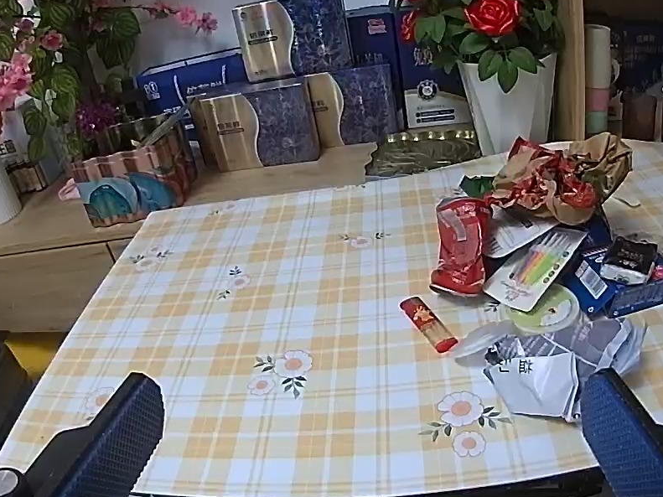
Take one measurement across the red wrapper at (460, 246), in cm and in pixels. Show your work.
Physical size ≈ 9.7 cm
Edge pixels: (457, 294), (465, 197)
Size in the image = √((465 − 457)² + (294 − 197)²) = 97 px
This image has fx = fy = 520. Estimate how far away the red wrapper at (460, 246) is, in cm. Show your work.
Distance from the camera = focal length × physical size ÷ size in the image = 520 × 9.7 ÷ 97 = 52.0 cm
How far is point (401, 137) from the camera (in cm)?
105.0
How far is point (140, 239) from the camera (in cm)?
77.8
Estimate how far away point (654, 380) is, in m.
0.401
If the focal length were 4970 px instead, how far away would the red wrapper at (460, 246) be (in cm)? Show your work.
Distance from the camera = focal length × physical size ÷ size in the image = 4970 × 9.7 ÷ 97 = 497.0 cm
